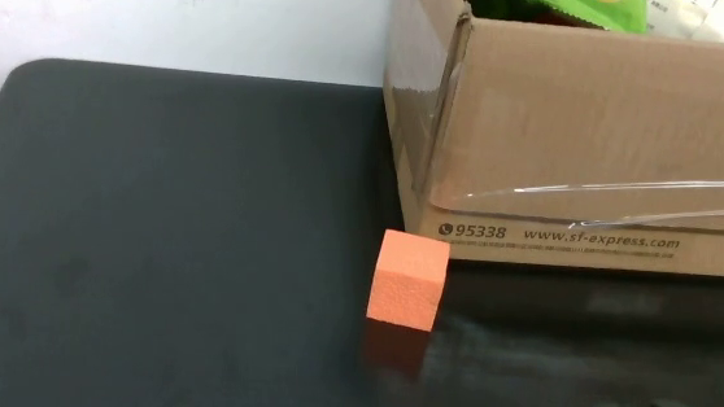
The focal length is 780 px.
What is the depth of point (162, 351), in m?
0.378
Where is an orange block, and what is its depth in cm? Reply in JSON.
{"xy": [410, 271], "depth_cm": 39.2}
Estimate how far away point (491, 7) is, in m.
0.483
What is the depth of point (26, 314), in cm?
38.5
